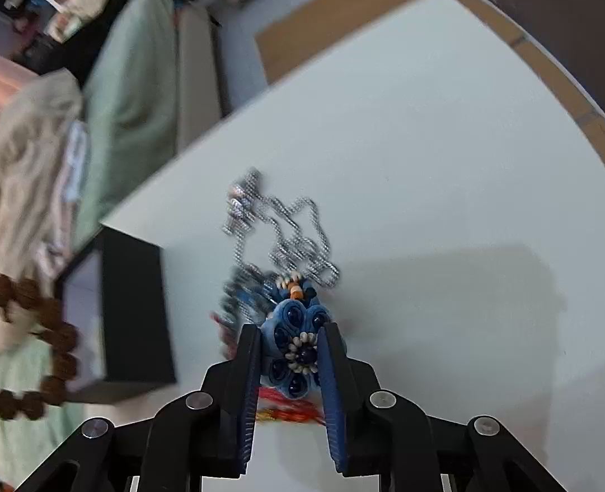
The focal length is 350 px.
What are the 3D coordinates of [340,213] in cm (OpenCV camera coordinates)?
(2.1, -1.8, 18.6)

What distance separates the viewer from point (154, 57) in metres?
0.706

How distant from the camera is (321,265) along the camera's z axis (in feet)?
0.602

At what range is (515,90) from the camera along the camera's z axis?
0.142m

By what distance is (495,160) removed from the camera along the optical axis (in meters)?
0.143

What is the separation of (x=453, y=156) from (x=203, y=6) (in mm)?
1576

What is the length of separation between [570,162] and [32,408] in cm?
30.0

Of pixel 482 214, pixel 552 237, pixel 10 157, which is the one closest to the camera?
pixel 552 237

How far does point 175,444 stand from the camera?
6.1 centimetres

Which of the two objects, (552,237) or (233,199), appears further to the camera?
(233,199)

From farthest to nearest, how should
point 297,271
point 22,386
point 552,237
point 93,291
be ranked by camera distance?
point 22,386, point 93,291, point 297,271, point 552,237

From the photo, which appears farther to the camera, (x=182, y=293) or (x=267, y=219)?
(x=182, y=293)

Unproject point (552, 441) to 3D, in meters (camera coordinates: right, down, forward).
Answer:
(0.103, 0.078, 0.095)

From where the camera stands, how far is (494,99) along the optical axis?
0.148 metres

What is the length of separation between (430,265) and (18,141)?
0.761 m

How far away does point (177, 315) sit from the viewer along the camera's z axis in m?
0.235

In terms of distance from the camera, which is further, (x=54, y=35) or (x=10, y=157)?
(x=54, y=35)

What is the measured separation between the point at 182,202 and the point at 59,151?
0.433 metres

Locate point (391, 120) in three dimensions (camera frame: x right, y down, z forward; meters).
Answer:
(0.051, -0.071, 0.182)

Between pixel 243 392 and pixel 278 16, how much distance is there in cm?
136.3

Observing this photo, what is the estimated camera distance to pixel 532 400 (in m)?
0.107

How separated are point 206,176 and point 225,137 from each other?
36 mm

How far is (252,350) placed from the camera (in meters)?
0.104
